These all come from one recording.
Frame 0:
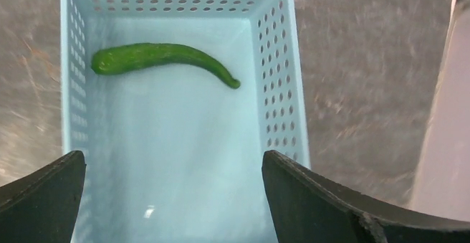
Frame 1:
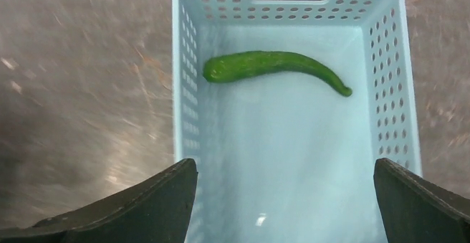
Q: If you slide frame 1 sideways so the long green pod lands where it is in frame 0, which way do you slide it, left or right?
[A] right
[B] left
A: B
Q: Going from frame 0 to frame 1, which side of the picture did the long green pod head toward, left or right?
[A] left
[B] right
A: B
